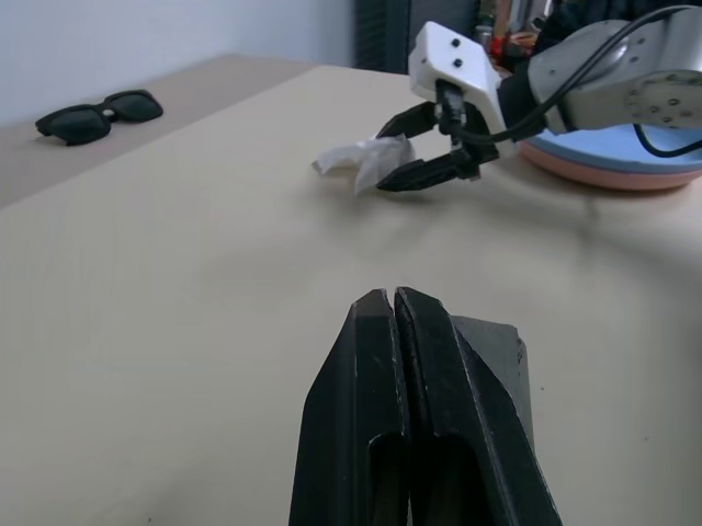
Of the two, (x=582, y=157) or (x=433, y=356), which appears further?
(x=582, y=157)

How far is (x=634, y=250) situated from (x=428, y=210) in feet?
0.491

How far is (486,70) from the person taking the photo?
0.297 m

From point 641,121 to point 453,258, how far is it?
0.151m

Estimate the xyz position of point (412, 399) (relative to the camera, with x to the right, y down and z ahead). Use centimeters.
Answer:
(0.9, 2.0, 6.5)

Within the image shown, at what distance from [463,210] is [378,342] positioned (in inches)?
11.59

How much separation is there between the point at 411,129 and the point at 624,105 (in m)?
0.162

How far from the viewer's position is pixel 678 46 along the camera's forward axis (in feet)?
0.821

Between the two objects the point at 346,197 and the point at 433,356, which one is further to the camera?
the point at 346,197

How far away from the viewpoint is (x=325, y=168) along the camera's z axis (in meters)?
0.399

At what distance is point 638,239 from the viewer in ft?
1.040

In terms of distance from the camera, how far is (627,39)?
0.893ft

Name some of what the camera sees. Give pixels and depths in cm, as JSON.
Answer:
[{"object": "pink plate", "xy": [615, 175], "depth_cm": 36.2}]

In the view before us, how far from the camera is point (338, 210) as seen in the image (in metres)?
0.352

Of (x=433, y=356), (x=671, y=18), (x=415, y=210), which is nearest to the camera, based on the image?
(x=433, y=356)

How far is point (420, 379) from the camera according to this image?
0.065 meters

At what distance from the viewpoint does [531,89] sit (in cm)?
29.9

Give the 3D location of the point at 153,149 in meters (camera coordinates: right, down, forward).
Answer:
(-0.213, -0.124, 0.460)
